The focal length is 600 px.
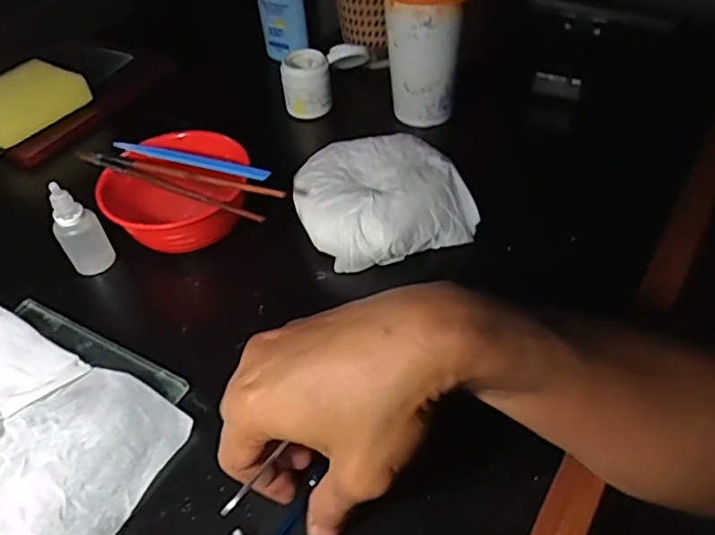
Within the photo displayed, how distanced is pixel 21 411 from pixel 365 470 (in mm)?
218

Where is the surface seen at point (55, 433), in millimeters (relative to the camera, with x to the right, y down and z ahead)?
(-171, 94, 337)

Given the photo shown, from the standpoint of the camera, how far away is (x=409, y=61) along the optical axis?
1.640 ft

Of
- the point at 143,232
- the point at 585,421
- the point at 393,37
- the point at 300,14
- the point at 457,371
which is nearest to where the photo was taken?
the point at 457,371

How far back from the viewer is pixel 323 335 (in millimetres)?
264

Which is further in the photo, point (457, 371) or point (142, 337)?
point (142, 337)

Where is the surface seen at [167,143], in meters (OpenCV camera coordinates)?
(-0.145, -0.095, 0.456)

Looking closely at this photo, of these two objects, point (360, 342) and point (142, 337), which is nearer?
point (360, 342)

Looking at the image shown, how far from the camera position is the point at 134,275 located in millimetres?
474

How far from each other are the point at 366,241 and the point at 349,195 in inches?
1.48

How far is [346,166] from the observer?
1.508 feet

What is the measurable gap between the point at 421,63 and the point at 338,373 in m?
0.333

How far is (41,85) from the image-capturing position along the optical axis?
571 millimetres

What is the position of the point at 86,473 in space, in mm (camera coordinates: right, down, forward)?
(-148, 113, 326)

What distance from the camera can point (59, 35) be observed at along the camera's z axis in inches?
23.48

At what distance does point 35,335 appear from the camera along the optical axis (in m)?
0.387

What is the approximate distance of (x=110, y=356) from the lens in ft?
1.269

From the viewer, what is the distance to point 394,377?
0.245 meters

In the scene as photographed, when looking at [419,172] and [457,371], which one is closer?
[457,371]

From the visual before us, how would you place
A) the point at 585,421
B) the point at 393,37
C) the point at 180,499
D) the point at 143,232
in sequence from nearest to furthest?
1. the point at 585,421
2. the point at 180,499
3. the point at 143,232
4. the point at 393,37

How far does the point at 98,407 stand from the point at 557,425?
254 millimetres

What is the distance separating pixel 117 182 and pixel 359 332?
0.938ft

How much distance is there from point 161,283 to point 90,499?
0.191 m
